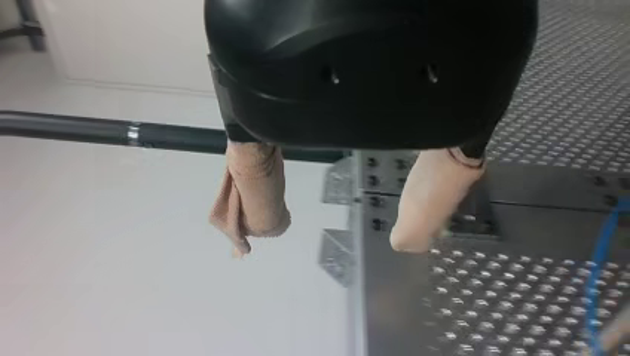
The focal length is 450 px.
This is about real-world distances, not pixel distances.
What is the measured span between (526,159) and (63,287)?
1061mm

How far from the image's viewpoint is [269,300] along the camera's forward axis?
1092 mm

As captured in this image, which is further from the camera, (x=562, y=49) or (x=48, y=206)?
(x=48, y=206)

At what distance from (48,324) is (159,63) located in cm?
101.3

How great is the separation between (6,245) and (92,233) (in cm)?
21.0

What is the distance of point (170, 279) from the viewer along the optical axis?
3.672 ft

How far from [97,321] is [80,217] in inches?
13.93

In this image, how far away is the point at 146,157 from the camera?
1.457 m

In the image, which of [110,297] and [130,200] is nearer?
[110,297]

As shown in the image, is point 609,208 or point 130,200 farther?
point 130,200

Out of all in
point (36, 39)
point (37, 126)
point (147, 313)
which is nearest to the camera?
point (37, 126)

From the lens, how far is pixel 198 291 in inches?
43.29

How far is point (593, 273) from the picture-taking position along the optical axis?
391 millimetres

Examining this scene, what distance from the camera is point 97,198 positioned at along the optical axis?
131.2 centimetres

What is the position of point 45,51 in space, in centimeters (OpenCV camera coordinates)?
(-114.3, -58.7, 188.1)

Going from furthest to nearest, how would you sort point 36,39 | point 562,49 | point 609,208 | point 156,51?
point 36,39, point 156,51, point 562,49, point 609,208

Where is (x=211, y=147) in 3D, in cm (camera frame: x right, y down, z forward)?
(-12.8, -5.2, 53.1)

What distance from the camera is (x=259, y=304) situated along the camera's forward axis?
108.2 cm

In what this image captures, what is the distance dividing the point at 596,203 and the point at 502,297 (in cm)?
17.6

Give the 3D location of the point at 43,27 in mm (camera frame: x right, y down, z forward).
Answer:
(-974, -581, 1592)

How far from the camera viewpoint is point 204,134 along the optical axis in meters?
0.528

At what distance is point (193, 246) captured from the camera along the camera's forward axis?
119.6 cm

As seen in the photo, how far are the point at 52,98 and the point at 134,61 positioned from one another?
1.055 ft
